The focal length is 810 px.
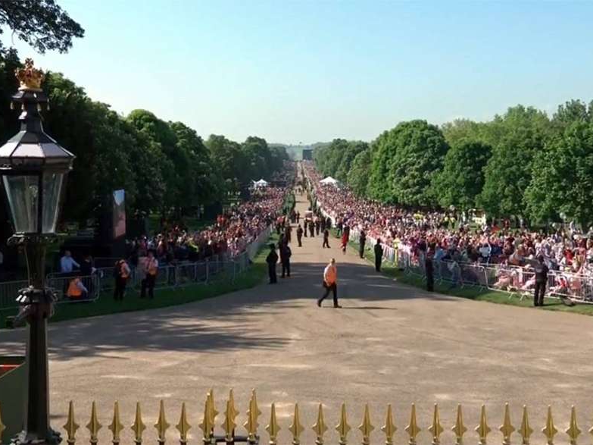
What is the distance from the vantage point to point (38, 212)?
20.5 ft

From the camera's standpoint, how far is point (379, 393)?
12907mm

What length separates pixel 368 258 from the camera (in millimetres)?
45542

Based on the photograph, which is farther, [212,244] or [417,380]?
[212,244]

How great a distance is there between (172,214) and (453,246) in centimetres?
4570

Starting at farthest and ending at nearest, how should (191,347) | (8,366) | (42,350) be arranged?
(191,347) → (8,366) → (42,350)

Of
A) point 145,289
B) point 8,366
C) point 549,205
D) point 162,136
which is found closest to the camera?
point 8,366

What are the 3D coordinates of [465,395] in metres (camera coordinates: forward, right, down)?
(12.79, 2.67, 2.73)

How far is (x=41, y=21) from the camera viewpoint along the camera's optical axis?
29627mm

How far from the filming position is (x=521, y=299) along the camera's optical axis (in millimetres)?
25230

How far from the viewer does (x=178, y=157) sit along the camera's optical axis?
71.4 meters

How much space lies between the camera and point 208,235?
134 feet

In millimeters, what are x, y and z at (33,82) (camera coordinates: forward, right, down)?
(6660, -2159, -1151)

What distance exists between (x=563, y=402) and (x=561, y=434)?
2.00 metres

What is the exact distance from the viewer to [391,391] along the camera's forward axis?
42.9 feet

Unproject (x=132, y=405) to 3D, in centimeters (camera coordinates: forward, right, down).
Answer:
(1212, -245, 273)

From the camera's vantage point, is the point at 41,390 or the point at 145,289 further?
the point at 145,289

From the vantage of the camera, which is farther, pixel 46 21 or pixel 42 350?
pixel 46 21

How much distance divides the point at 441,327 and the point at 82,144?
17.5 metres

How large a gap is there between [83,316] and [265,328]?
5.66m

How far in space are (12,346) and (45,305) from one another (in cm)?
1224

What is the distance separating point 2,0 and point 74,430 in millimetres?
25053

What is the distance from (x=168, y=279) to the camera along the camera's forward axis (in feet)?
94.5
